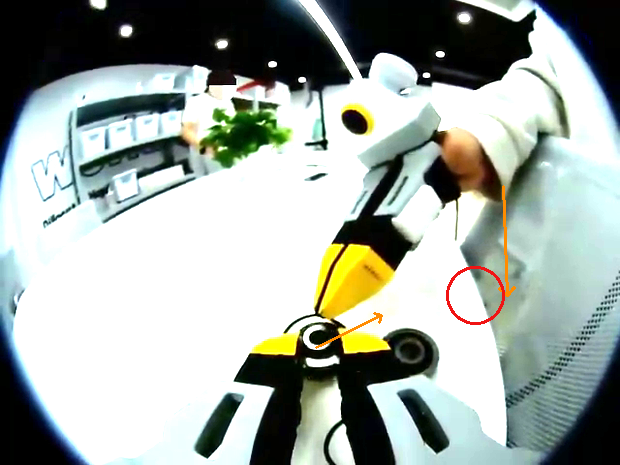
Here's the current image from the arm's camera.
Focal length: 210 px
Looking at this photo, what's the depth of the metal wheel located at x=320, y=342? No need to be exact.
around 12 cm
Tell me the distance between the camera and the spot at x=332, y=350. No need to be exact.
around 11 cm
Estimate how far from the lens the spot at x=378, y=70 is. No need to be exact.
around 11 cm
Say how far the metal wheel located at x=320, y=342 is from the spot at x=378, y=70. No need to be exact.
around 20 cm
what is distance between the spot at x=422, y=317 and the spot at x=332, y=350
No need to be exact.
around 9 cm
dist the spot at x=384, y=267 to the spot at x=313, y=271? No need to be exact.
around 12 cm
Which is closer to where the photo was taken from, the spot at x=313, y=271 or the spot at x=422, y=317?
the spot at x=422, y=317
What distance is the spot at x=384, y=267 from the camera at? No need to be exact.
around 11 cm
